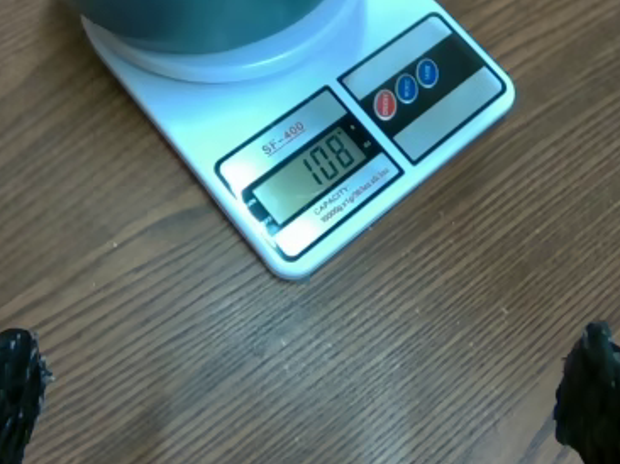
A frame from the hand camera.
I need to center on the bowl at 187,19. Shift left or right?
I'm going with left.
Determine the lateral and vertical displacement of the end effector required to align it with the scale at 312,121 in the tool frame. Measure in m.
You'd move 0.001 metres to the right and 0.020 metres down.
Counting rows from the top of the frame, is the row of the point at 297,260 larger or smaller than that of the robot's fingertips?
The row number is smaller for the point at 297,260.
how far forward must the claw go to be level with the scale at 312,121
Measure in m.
0.167 metres from the fingertips.
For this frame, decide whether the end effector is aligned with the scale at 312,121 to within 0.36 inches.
no
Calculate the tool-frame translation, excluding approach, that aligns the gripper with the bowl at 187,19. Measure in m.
To center the bowl at 187,19 on the tool axis, the gripper moves 0.045 metres to the left and 0.033 metres up.
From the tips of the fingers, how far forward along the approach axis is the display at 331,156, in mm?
The display at 331,156: 156 millimetres.
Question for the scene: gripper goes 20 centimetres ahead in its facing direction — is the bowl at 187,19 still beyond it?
no
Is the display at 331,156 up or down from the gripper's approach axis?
Move down.
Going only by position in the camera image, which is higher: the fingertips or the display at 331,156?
In the camera image, the display at 331,156 appears higher than the fingertips.
